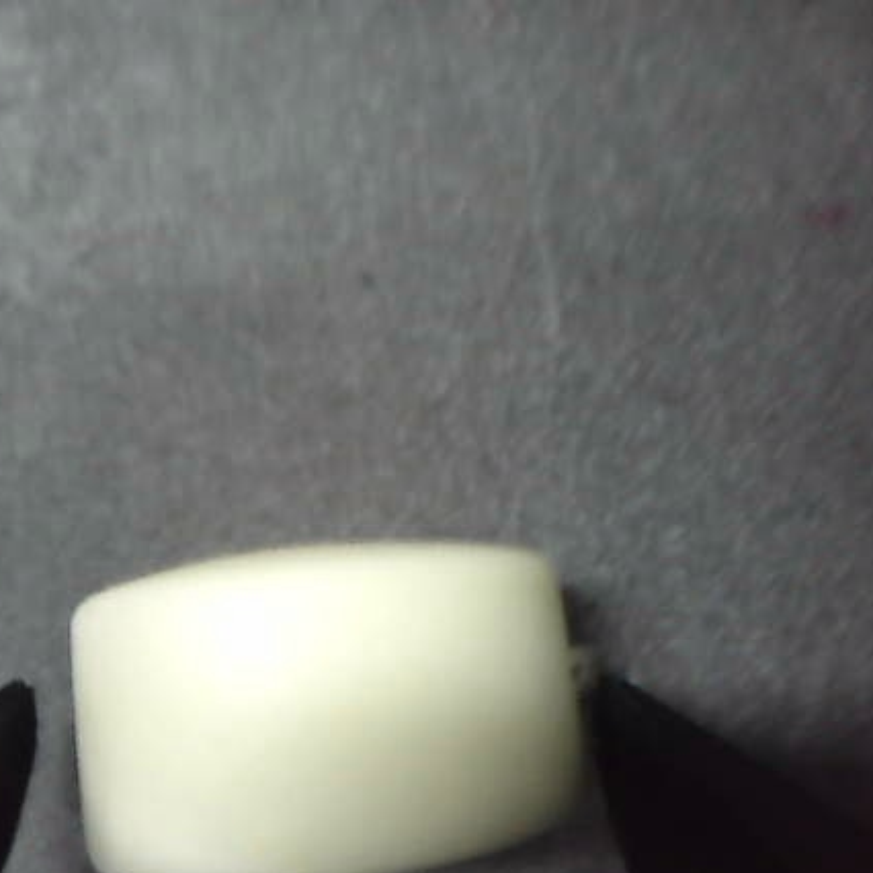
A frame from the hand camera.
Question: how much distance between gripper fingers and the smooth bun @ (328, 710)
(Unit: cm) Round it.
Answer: 3 centimeters.

